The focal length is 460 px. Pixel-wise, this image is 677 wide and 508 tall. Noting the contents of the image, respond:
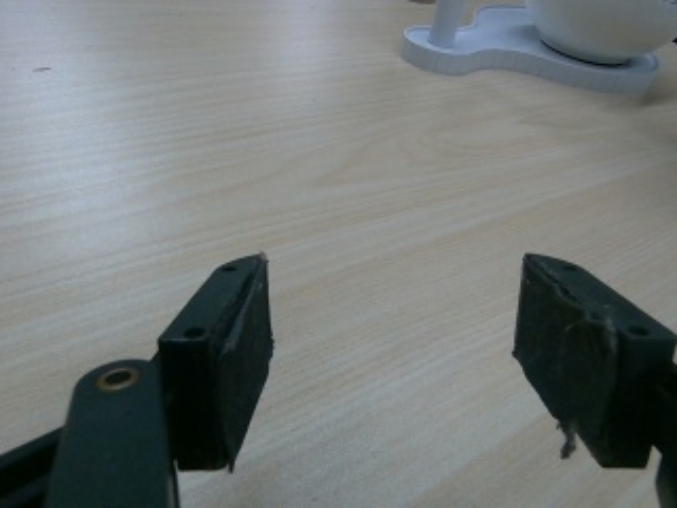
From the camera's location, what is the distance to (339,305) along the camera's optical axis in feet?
0.542

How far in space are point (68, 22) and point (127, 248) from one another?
23.4 centimetres

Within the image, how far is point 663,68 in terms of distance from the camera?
16.83 inches

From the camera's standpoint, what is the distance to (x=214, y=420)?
6.9 centimetres

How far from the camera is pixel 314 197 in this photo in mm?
209

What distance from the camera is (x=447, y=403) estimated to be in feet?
0.465

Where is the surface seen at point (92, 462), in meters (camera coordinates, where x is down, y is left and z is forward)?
(0.023, 0.027, 0.052)

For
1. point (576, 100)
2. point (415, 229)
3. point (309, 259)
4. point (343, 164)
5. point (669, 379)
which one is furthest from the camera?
point (576, 100)

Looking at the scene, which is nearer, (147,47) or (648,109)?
(147,47)

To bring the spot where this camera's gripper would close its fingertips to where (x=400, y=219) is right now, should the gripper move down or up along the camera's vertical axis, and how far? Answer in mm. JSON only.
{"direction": "up", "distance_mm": 23}

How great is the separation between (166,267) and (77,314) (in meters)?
0.032

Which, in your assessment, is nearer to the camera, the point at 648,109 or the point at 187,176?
the point at 187,176

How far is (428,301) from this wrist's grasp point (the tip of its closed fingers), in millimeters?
63

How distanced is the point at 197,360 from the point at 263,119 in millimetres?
208

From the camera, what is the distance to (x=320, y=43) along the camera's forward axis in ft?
1.148

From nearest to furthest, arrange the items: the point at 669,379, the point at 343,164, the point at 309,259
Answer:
the point at 669,379 < the point at 309,259 < the point at 343,164

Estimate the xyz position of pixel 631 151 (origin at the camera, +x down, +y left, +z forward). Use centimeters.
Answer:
(-6.7, -19.1, 28.8)

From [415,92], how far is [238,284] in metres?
0.259

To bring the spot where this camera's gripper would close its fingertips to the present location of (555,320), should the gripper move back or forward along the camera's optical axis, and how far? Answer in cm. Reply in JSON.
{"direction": "back", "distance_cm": 2.9}

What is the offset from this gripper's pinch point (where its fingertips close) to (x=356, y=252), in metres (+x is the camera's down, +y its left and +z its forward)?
(-0.008, 0.007, 0.073)

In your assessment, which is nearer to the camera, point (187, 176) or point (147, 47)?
point (187, 176)

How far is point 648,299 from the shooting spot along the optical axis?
18.8 cm

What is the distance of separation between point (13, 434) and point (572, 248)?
215mm

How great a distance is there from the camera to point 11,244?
16.7 cm

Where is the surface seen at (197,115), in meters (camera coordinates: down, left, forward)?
(-0.074, 0.075, 0.248)

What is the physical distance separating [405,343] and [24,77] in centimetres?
25.0

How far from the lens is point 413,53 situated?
0.339 metres
